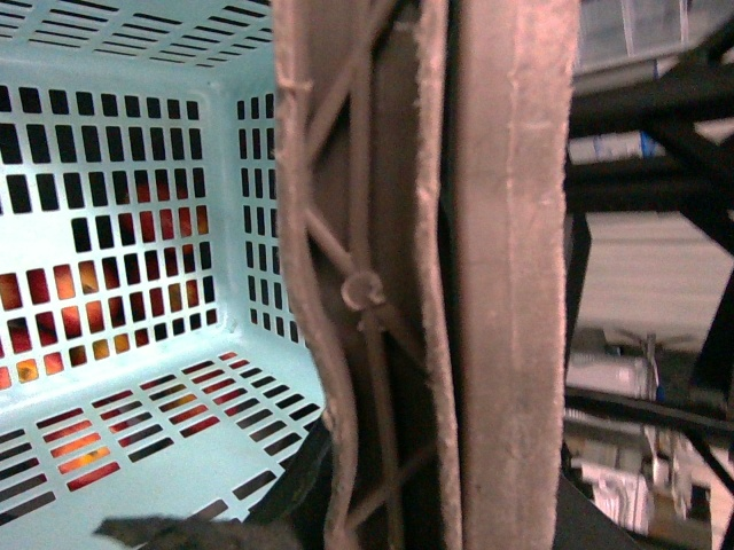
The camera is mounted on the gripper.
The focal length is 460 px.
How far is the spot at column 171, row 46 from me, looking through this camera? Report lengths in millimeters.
Its depth is about 246 mm.
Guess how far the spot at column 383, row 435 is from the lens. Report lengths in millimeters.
Roughly 77 mm.
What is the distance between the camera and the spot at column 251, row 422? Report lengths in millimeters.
Somewhere near 282 mm.
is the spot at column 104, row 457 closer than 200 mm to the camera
No
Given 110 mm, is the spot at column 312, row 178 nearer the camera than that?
Yes
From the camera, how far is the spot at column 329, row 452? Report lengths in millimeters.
Close to 82 mm.
